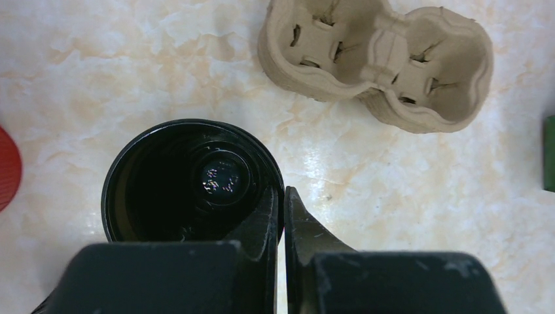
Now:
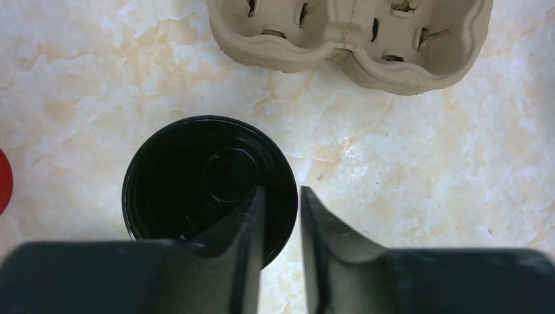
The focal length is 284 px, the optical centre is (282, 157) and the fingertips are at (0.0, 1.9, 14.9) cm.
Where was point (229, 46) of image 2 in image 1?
[281, 73]
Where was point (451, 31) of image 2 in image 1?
[458, 85]
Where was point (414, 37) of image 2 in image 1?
[426, 85]
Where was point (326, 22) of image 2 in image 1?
[365, 64]
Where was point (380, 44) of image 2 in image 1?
[398, 86]
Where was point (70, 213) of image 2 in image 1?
[80, 214]
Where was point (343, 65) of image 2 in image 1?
[368, 101]
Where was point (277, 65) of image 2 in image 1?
[316, 94]
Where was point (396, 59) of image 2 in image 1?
[409, 101]
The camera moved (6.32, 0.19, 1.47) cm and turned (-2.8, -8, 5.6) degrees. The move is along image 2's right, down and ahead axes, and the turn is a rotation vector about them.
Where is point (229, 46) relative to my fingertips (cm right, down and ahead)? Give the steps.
In image 1: (281, 73)
Lens distortion: small
With the camera's turn undone = (281, 73) rotated by (2.8, 8, -5.6) degrees = (312, 56)
Disparity in x = 312 − 229 = 83 px
Pixels from centre = 312 − 282 = 30 px
Depth = (focal length × move right − pixels from centre × move ahead) ÷ disparity = (284 × 6.32 − 30 × 1.47) ÷ 83 = (1794.88 − 44.1) ÷ 83 = 1750.78 ÷ 83 = 21.1 cm
Right of the camera = (x − centre x) × depth ÷ focal length = (229 − 282) × 21.1 ÷ 284 = -3.9 cm
Down from the camera = (y − centre y) × depth ÷ focal length = (46 − 157) × 21.1 ÷ 284 = -8.2 cm
Offset = (right, down, depth) − fingertips = (-3.9, -8.2, 21.1) − (0.0, 1.9, 14.9) = (-3.9, -10.1, 6.2) cm
Between the fingers? no
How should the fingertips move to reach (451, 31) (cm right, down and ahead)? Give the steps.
In image 1: (458, 85)
Lens distortion: small
With the camera's turn undone = (458, 85) rotated by (2.8, 8, -5.6) degrees = (512, 40)
Disparity in x = 512 − 451 = 61 px
Pixels from centre = 512 − 282 = 230 px
Depth = (focal length × move right − pixels from centre × move ahead) ÷ disparity = (284 × 6.32 − 230 × 1.47) ÷ 61 = (1794.88 − 338.1) ÷ 61 = 1456.78 ÷ 61 = 23.9 cm
Right of the camera ≈ 14.5 cm
Down from the camera ≈ -10.7 cm
Offset = (right, down, depth) − fingertips = (14.5, -10.7, 23.9) − (0.0, 1.9, 14.9) = (14.5, -12.6, 9.0) cm
Between the fingers? no
